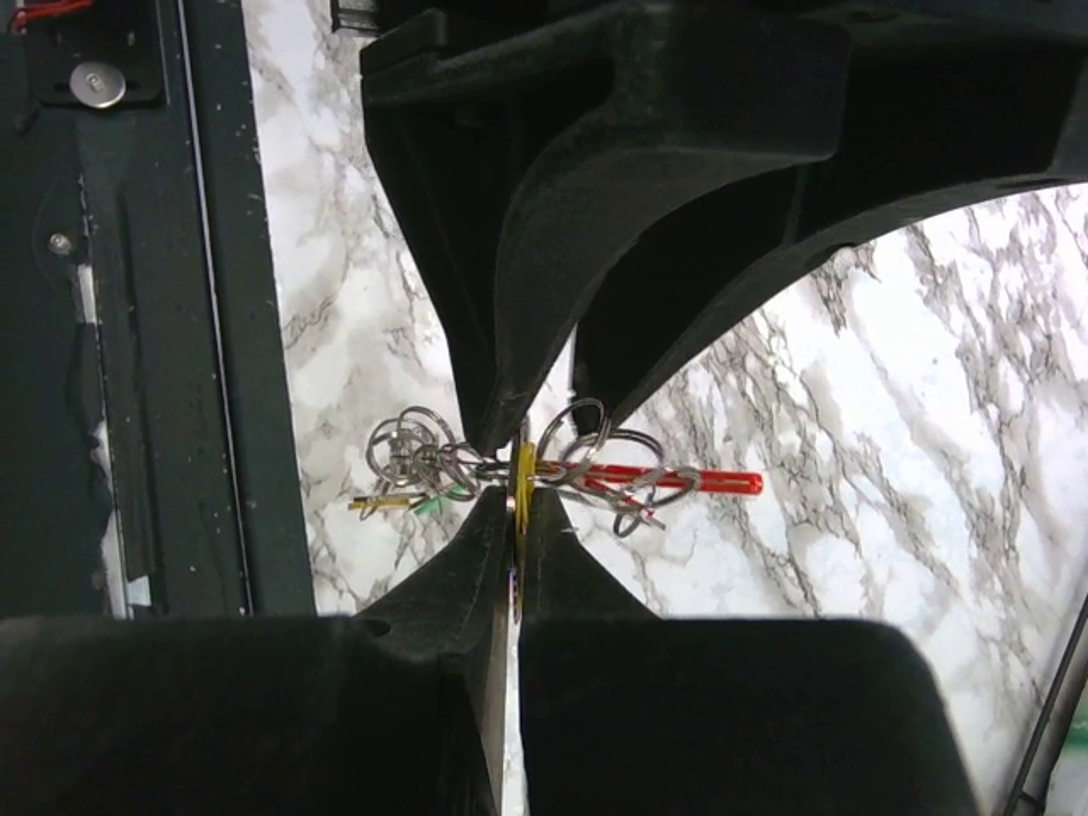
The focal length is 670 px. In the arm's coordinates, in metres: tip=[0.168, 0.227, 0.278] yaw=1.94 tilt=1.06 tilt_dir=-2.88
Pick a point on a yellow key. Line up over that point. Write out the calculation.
Yellow key: at (524, 485)
Spot straight below the gripper: (451, 521)
Error right in the image ≈ -0.001 m
Error up in the image ≈ 0.003 m
Image right, in the arm's axes = (cos(yaw), sin(yaw)) = (cos(1.94), sin(1.94)) = (-0.361, 0.933)
Image up, in the arm's axes = (-sin(yaw), cos(yaw)) = (-0.933, -0.361)
Move = error right × image right + error up × image up = -0.001 × (-0.361, 0.933) + 0.003 × (-0.933, -0.361) = (-0.002, -0.002) m
Goal = tip + move = (0.168, 0.227) + (-0.002, -0.002) = (0.166, 0.225) m
Length of the move = √((-0.002)² + (-0.002)²) = 0.003 m
Lined up before moving (within 0.02 m)? 0.003 < 0.02, so yes
